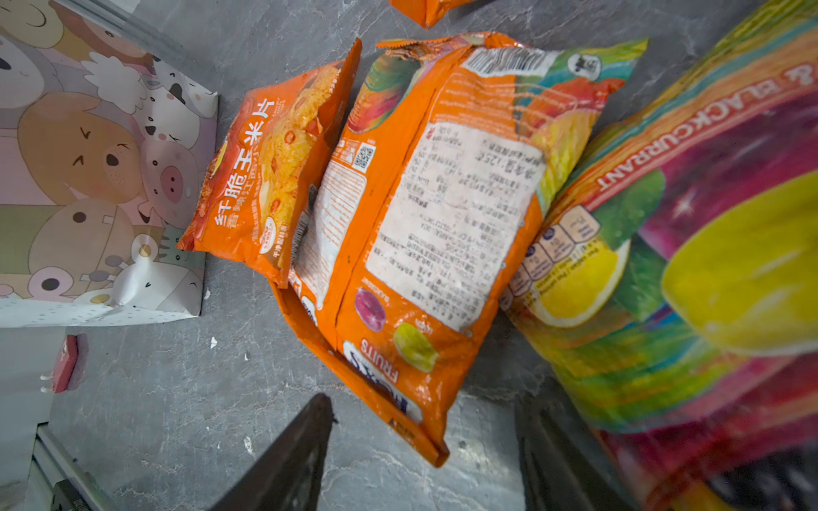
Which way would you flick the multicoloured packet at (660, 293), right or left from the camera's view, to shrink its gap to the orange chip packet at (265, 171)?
left
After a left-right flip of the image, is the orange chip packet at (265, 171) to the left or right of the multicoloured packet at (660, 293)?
right
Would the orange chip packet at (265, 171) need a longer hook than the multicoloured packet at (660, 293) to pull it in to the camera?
yes
